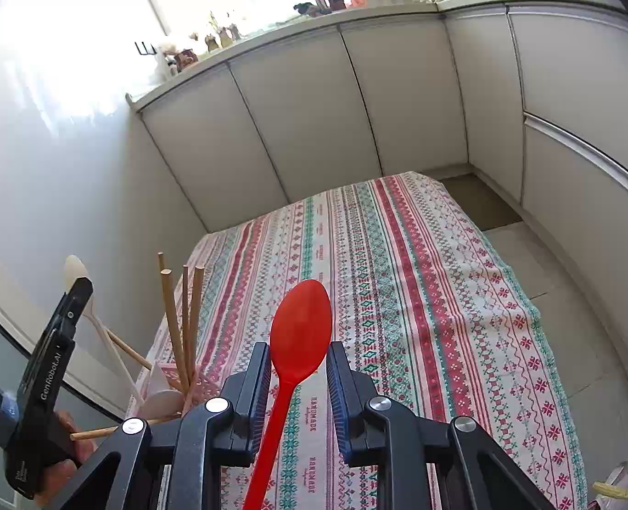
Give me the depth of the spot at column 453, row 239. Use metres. 0.419 metres
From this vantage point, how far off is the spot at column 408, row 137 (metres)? 1.002 metres
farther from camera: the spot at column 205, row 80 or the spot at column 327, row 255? the spot at column 205, row 80
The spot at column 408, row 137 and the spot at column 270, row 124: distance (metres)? 0.531 metres
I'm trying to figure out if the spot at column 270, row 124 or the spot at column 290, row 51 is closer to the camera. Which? the spot at column 290, row 51
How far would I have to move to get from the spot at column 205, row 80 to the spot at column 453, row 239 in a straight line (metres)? 0.956 metres
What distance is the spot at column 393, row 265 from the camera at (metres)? 0.419 metres
